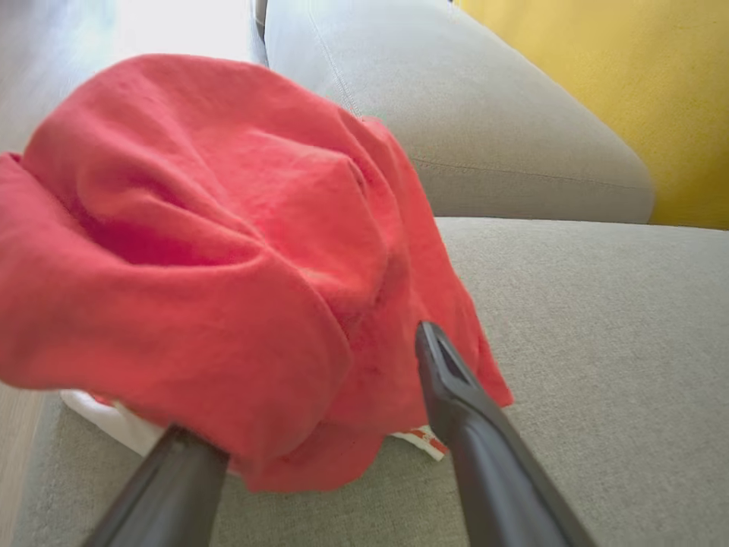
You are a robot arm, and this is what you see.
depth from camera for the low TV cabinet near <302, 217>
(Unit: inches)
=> no low TV cabinet in view
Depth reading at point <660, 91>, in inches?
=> 26.1
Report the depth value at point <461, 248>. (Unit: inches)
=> 13.1
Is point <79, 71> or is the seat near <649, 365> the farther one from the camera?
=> point <79, 71>
